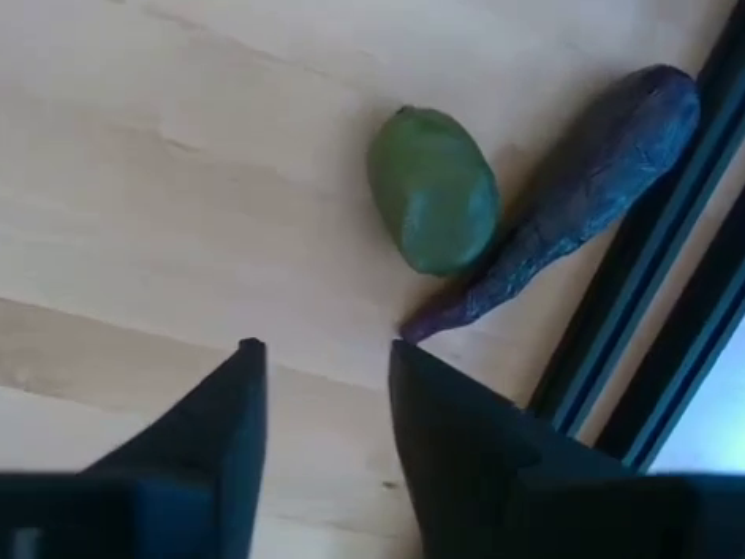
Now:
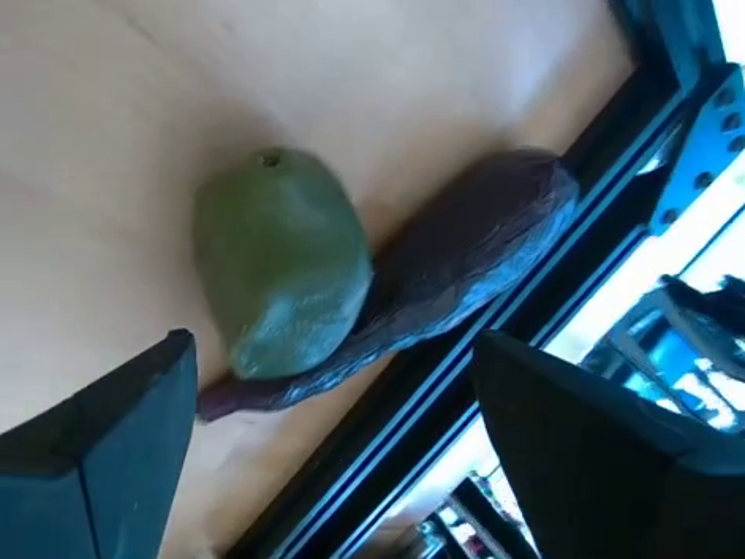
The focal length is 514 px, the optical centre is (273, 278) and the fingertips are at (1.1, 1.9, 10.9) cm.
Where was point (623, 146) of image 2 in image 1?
out of view
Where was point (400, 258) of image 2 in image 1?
[541, 186]
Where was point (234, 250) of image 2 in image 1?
[387, 177]
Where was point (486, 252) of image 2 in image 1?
[604, 152]
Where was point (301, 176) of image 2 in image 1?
[421, 118]
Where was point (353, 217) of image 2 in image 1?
[471, 142]
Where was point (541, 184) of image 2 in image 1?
[648, 88]
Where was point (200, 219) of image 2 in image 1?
[369, 172]
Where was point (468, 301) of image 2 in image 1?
[611, 197]
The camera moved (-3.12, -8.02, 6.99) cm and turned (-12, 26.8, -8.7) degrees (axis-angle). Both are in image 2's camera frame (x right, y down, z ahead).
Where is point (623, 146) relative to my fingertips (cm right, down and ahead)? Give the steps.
Match in image 1: out of view, so can't triangulate
Estimated depth ≈ 20.8 cm
Right of the camera ≈ 14.4 cm
Down from the camera ≈ -5.4 cm
From the fingertips = (right, down, depth) - fingertips = (14.4, -5.4, 20.8) - (1.1, 1.9, 10.9) = (13.3, -7.3, 9.9) cm
Between the fingers? no
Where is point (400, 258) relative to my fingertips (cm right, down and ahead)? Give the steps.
Match in image 1: (541, 186)
Lens distortion: small
Without the rotation = (541, 186) rotated by (12, -26.8, 8.7) degrees = (303, 109)
Shift in y = 109 - 258 = -149 px
Pixels from centre = 109 - 278 = -169 px
Depth = (focal length * move down - pixels from centre * move ahead) / shift = (514 * (-8.02) - (-169) * 6.99) / (-149) = (-4122.28 - (-1181.31)) / (-149) = -2940.97 / (-149) = 19.7 cm
Right of the camera = (x - centre x) * depth / focal length = (400 - 273) * 19.7 / 514 = 4.9 cm
Down from the camera = (y - centre y) * depth / focal length = (258 - 278) * 19.7 / 514 = -0.8 cm
From the fingertips = (right, down, depth) - fingertips = (4.9, -0.8, 19.7) - (1.1, 1.9, 10.9) = (3.8, -2.7, 8.8) cm
Between the fingers? no
